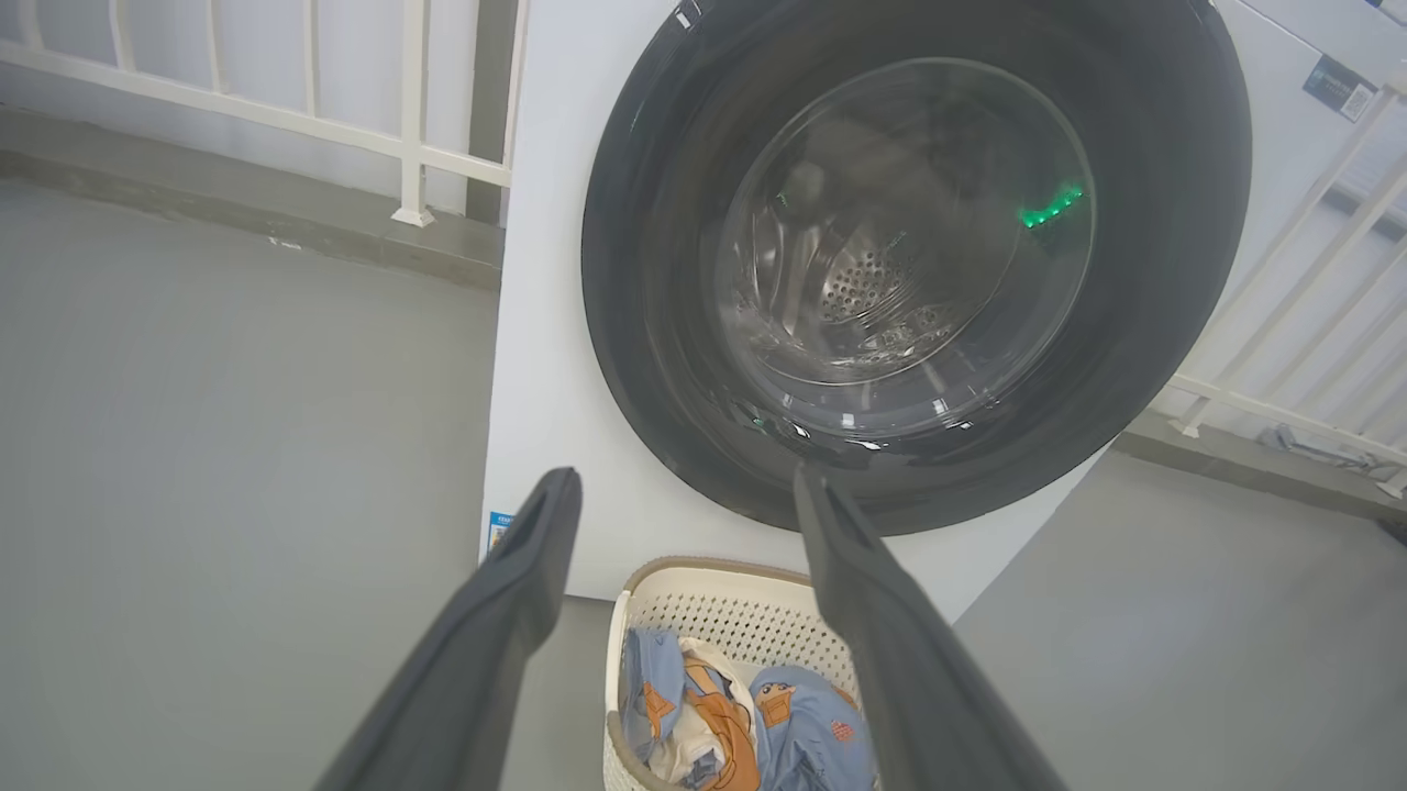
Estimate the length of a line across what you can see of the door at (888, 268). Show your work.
Physical span ~ 46.9 cm
Edge pixels: (582, 268), (1229, 268)
Span in the image = 1229 - 582 = 647 px
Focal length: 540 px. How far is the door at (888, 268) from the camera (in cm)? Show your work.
Distance from the camera = focal length * physical span / span in the image = 540 * 46.9 / 647 = 39.1 cm
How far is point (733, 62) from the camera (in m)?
0.32
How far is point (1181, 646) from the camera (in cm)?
86.0
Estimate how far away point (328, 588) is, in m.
0.55
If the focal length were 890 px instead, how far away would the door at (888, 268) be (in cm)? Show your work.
Distance from the camera = focal length * physical span / span in the image = 890 * 46.9 / 647 = 64.5 cm
